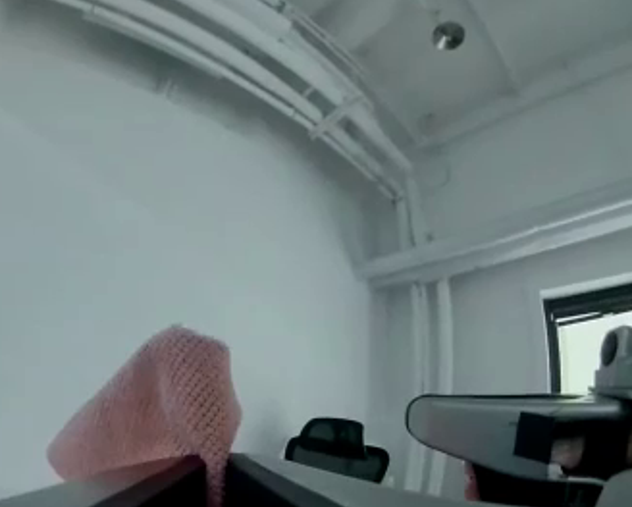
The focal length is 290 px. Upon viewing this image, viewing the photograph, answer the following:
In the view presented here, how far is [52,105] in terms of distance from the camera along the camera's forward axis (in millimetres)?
935

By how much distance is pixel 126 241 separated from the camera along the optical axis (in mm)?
1037

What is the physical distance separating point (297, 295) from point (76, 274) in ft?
3.932

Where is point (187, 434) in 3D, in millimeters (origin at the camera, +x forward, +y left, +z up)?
(84, 42, -65)

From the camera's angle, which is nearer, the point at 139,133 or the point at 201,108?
the point at 139,133

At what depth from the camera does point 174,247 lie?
3.952ft

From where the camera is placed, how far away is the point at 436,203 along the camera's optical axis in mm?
2347

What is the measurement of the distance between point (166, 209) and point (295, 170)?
42.56 inches

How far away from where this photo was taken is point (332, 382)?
1766 mm

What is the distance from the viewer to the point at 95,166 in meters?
1.020

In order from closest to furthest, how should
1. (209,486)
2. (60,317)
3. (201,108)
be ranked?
(209,486)
(60,317)
(201,108)

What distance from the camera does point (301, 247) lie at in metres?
1.883

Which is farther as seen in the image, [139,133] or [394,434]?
[394,434]

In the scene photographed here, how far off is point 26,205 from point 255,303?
3.774 ft

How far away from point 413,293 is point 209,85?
203.2 centimetres

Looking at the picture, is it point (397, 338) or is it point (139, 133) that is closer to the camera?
point (139, 133)

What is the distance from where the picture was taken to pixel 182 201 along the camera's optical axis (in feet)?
4.292

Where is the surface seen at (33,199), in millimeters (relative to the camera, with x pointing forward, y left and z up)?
(783, 1039, 268)

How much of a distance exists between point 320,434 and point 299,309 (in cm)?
71.0

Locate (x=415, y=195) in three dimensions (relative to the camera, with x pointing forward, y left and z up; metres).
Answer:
(2.429, -0.789, 0.460)

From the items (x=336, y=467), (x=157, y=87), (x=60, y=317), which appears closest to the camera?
(x=60, y=317)

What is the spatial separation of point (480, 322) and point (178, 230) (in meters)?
2.014

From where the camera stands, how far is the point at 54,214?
835mm
